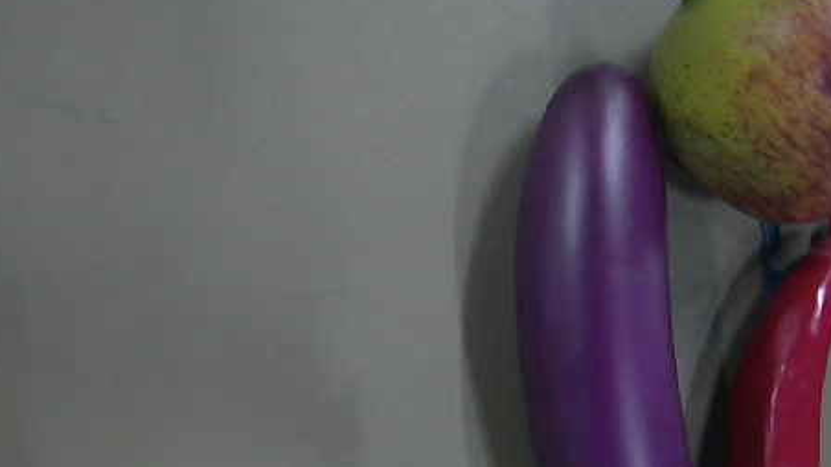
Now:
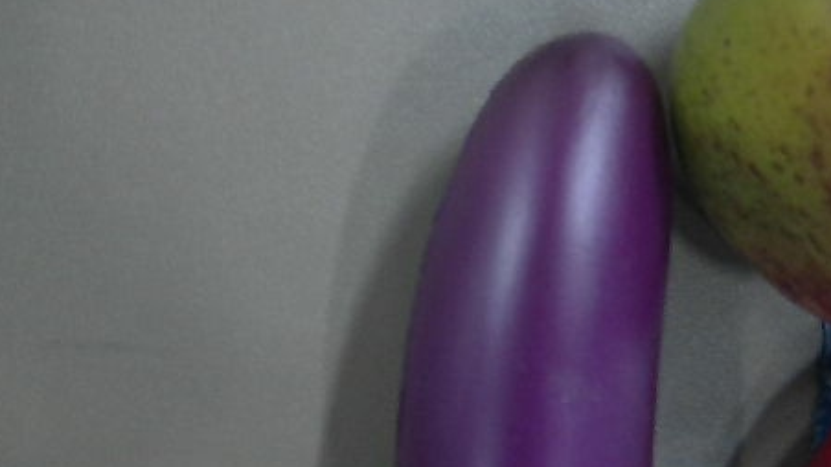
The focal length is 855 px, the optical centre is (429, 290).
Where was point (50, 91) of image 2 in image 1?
[268, 137]
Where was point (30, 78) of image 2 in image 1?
[255, 131]
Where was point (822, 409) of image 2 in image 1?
[768, 280]
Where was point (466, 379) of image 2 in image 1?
[559, 279]
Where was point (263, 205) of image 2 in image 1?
[406, 193]
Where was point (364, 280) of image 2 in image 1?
[474, 232]
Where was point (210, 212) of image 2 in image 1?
[375, 201]
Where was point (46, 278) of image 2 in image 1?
[283, 255]
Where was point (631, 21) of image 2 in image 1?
[618, 44]
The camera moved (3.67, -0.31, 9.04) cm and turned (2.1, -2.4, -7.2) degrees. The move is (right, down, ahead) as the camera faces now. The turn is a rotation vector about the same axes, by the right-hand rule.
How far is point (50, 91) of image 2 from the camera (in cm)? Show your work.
Match in image 1: (268, 137)
Lens distortion: small
Without the rotation = (268, 137) rotated by (-2.1, 2.4, 7.2) degrees = (324, 153)
Parallax in x = 324 - 50 = 274 px
Pixels from centre = 324 - 429 = -105 px
Depth = (focal length × move right - pixels from centre × move ahead) / parallax = (855 × 3.67 - (-105) × 9.04) / 274 = (3137.85 - (-949.2)) / 274 = 4087.05 / 274 = 14.9 cm
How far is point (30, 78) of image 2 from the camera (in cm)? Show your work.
Match in image 1: (255, 131)
Lens distortion: small
Without the rotation = (255, 131) rotated by (-2.1, 2.4, 7.2) degrees = (312, 146)
Parallax in x = 312 - 30 = 282 px
Pixels from centre = 312 - 429 = -117 px
Depth = (focal length × move right - pixels from centre × move ahead) / parallax = (855 × 3.67 - (-117) × 9.04) / 282 = (3137.85 - (-1057.68)) / 282 = 4195.53 / 282 = 14.9 cm
